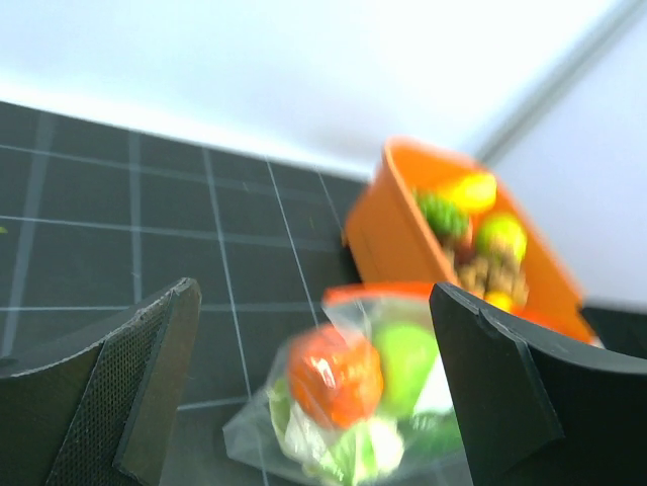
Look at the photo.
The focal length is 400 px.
(1) Is it a move to the right to line the TCP up with the pepper at x=336, y=382? True or false?
Solution: True
(2) With respect to the gripper, is the orange bin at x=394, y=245 located on the left or on the right?
Solution: I'd say right.
(3) Identify whether the green apple at x=407, y=348 is left or right of the gripper in the image.
Solution: Right.
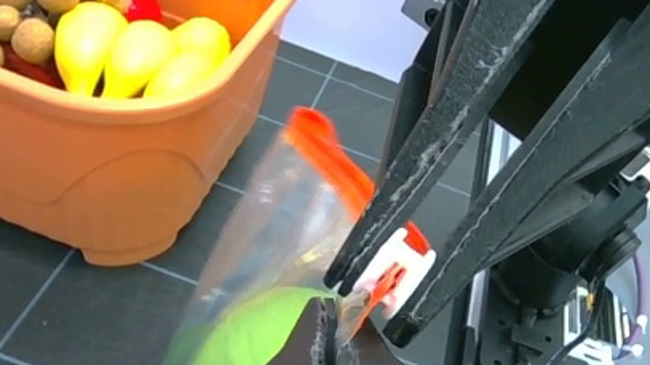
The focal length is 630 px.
(4) Is it a move to the right to line the TCP up with the orange bin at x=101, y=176? True or false?
Solution: False
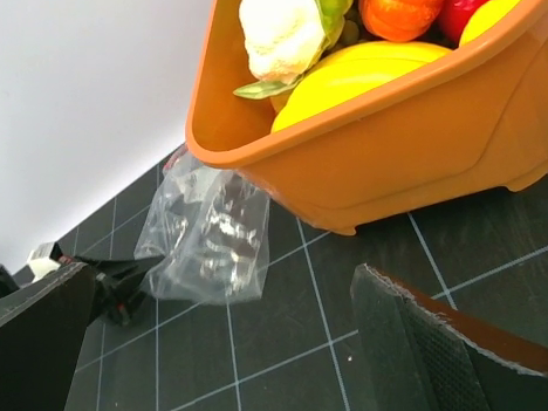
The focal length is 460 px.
(5) Is it a move to the right to line the TCP up with the white cauliflower? True or false?
Solution: True
